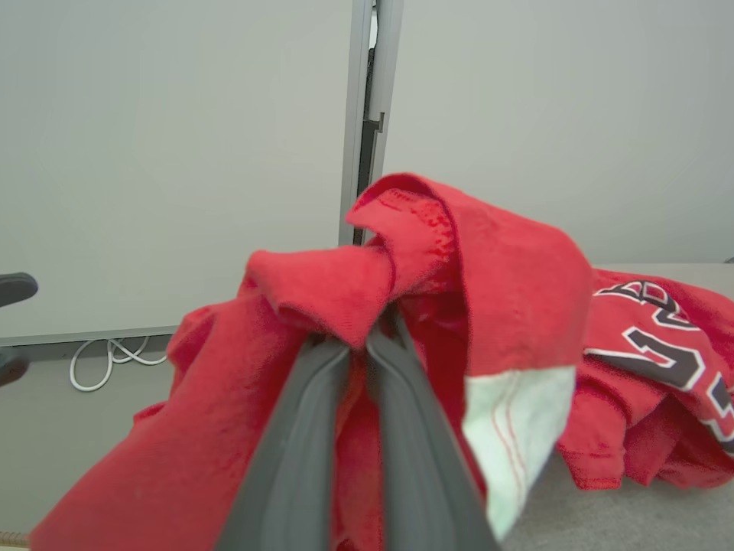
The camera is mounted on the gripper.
Out of the spot at pixel [732, 353] and the spot at pixel [547, 30], which is closer in?
Options: the spot at pixel [732, 353] | the spot at pixel [547, 30]
Answer:
the spot at pixel [732, 353]
Camera-to-spot at pixel [29, 180] range?
Options: 248.3 centimeters | 55.8 centimeters | 117.7 centimeters
Answer:
55.8 centimeters
Tell me: the spot at pixel [613, 459] or the spot at pixel [406, 141], which is nearer the camera?
Options: the spot at pixel [406, 141] | the spot at pixel [613, 459]
Answer:
the spot at pixel [613, 459]
The spot at pixel [52, 92] further away than the spot at pixel [42, 405]?
Options: Yes | No
Answer:
No
I'm wondering how far the spot at pixel [732, 353] is from the spot at pixel [42, 405].
Options: 24.1 centimeters | 94.2 centimeters | 47.7 centimeters
Answer:
94.2 centimeters
